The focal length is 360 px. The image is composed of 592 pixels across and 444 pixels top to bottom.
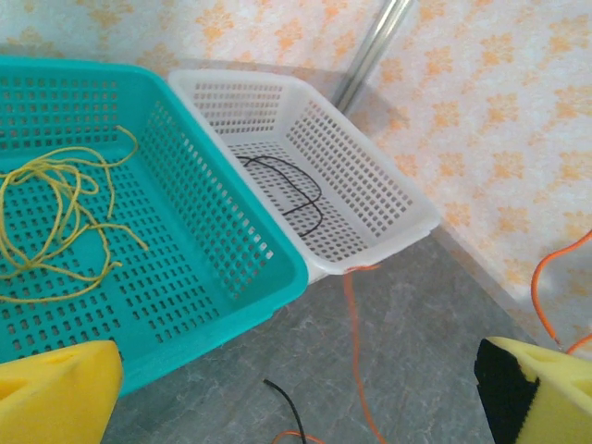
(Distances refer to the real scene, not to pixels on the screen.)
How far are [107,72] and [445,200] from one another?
597mm

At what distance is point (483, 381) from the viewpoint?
3.55 inches

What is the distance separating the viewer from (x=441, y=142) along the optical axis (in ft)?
2.228

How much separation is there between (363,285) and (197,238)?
0.236m

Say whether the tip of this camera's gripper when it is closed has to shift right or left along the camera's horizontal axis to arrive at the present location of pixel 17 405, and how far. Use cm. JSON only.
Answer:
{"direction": "left", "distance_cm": 4.9}

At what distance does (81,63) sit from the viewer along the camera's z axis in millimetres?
400

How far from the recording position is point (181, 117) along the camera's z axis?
413 millimetres

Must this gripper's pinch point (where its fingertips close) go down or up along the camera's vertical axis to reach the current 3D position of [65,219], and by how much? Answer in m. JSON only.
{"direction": "up", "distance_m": 0.038}

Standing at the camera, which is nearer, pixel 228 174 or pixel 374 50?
pixel 228 174

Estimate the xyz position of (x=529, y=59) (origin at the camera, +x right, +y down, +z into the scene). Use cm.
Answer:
(36.6, -25.1, 55.5)

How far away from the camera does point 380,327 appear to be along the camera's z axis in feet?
1.522

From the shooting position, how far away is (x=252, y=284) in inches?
14.38

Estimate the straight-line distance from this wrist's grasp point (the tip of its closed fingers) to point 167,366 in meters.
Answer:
0.165

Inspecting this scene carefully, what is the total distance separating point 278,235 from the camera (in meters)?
0.347

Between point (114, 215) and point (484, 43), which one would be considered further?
point (484, 43)

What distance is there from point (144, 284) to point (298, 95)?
0.409 meters

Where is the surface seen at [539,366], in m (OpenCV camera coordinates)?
(0.050, 0.029, 0.072)

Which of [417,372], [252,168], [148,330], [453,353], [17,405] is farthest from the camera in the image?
[252,168]

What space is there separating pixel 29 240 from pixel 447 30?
2.266 feet

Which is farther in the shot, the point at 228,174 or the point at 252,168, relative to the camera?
the point at 252,168

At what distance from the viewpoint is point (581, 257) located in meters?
0.564

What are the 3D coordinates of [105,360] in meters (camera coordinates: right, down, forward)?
(-0.046, 0.034, 0.089)

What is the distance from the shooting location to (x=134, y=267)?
0.375 m

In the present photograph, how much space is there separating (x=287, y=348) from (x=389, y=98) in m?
0.553

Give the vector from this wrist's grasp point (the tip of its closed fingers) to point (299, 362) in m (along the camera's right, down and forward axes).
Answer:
(0.007, 0.113, 0.292)

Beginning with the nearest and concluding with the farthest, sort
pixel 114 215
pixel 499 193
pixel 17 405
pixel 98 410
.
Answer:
pixel 17 405 → pixel 98 410 → pixel 114 215 → pixel 499 193

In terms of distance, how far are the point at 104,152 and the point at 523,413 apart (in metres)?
0.500
